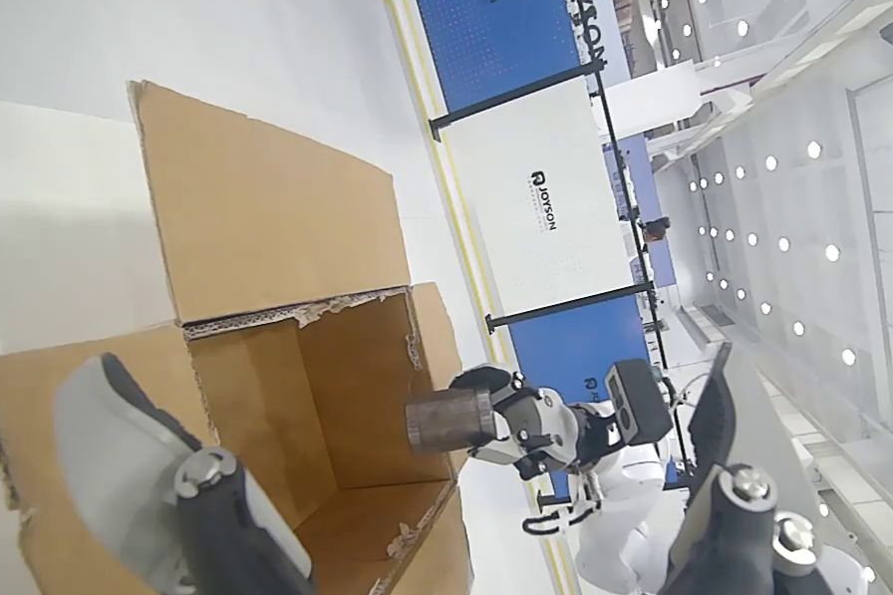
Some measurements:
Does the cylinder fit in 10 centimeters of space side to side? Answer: yes
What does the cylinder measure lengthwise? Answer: Probably 7.0 centimeters.
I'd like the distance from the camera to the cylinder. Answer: Depth: 37.6 centimeters.
